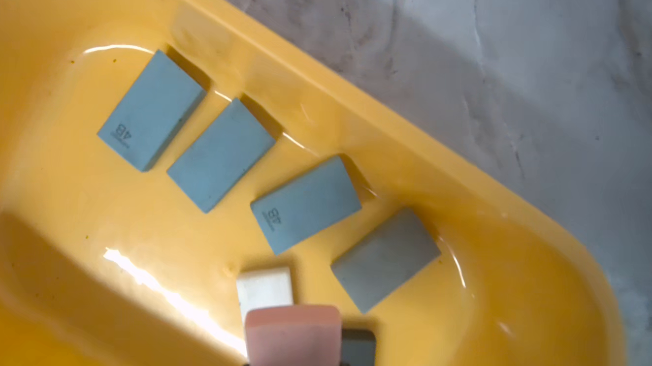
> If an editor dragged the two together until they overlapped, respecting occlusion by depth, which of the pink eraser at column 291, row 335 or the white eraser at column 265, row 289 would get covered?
the white eraser
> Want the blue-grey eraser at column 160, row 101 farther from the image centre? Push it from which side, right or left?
right
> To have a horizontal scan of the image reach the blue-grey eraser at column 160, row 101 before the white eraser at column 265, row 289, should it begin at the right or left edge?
left
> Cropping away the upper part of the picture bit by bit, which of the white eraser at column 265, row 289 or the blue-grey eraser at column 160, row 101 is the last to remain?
the white eraser
